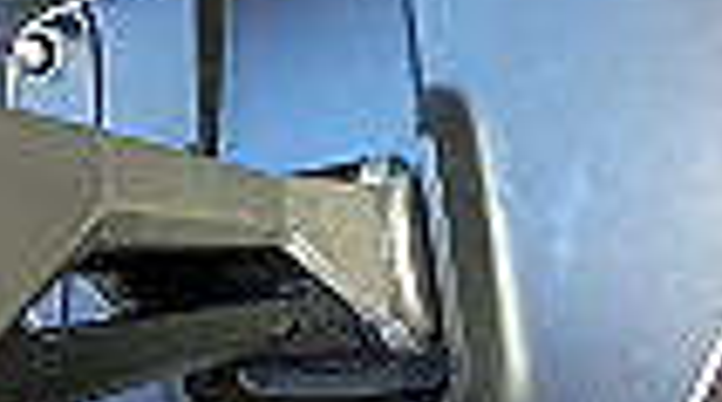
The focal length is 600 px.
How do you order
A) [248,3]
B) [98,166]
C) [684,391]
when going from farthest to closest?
[248,3] > [684,391] > [98,166]

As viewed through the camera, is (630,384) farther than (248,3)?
No

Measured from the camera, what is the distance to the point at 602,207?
1.311ft

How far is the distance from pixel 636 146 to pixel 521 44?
0.346ft

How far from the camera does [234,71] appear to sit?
0.55m

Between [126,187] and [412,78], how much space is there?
13.89 inches

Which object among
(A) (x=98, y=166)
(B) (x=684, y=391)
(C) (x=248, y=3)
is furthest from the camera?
(C) (x=248, y=3)

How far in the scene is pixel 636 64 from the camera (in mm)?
410

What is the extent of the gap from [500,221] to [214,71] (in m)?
0.30

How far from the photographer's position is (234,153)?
52.6 centimetres

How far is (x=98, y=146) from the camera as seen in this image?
163 mm

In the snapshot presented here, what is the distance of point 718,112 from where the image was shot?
1.281ft

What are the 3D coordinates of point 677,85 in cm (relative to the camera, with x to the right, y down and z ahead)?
(20.0, -7.3, 40.0)

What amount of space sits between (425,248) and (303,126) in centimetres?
17.8

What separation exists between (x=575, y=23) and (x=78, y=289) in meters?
0.46

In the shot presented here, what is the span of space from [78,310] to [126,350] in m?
0.39

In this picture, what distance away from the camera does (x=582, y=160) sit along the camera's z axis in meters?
0.41

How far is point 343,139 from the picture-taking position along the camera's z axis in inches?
19.55

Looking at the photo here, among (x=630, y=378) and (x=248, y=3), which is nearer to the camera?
(x=630, y=378)

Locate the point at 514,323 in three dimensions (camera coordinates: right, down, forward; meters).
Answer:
(0.100, 0.081, 0.402)

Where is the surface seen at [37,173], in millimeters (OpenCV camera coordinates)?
(-80, -7, 140)

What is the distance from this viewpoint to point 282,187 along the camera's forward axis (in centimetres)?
27.2
